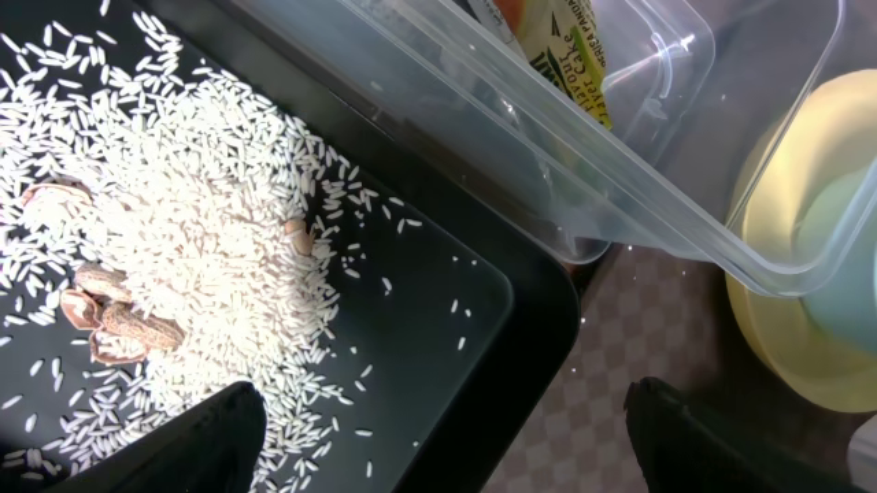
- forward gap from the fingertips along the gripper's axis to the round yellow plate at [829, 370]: 127 millimeters
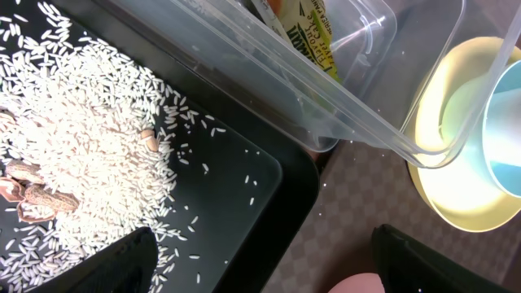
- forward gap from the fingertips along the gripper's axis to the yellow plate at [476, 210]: 142 millimeters
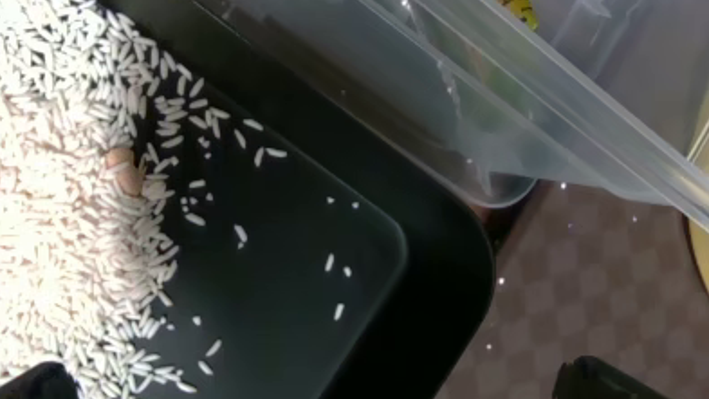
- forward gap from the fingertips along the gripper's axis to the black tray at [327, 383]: 82 millimeters
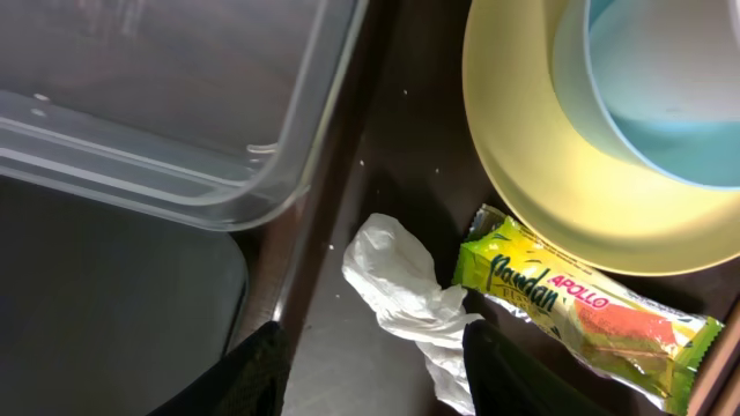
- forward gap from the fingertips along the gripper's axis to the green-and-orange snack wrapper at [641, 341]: 71 millimeters
